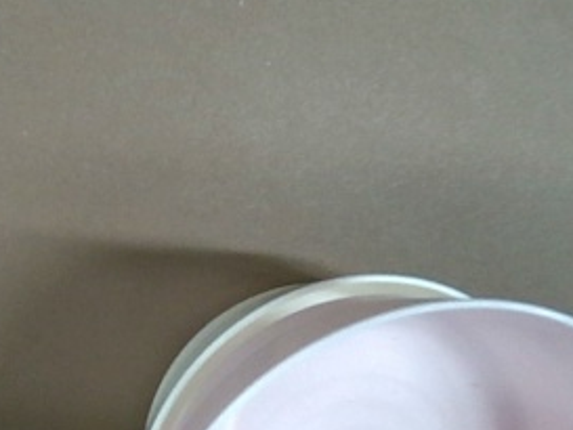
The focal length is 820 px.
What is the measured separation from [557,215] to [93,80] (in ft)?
0.48

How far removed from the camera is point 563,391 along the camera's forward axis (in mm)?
184

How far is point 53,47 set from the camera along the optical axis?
207 mm

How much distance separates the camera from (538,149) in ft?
0.84

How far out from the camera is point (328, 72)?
23.2cm

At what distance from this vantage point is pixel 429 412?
0.20 metres

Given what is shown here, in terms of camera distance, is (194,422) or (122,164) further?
(122,164)

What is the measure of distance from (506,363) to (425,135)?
0.258 feet

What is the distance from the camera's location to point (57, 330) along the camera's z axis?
213 millimetres

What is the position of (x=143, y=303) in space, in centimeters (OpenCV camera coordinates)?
(-3.9, 2.4, 22.0)

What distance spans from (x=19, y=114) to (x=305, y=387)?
3.90 inches

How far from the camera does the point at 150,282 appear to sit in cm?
22.0

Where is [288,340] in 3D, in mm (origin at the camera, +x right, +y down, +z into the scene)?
(0, 27, 174)

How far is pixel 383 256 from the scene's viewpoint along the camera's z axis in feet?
0.79

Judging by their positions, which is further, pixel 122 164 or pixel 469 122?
pixel 469 122

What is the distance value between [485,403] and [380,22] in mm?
107

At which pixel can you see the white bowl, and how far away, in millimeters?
(219,355), 186 millimeters

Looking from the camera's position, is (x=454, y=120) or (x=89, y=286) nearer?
(x=89, y=286)
